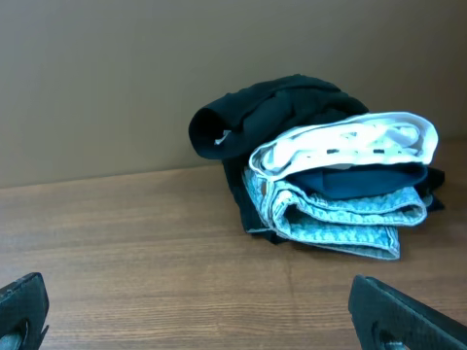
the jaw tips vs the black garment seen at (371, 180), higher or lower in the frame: Lower
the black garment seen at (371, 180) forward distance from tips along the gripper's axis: 9.6 in
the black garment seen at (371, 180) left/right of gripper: Right
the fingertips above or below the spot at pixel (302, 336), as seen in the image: Above
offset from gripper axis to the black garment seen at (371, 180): Right by 7.2 in, down by 3.1 in
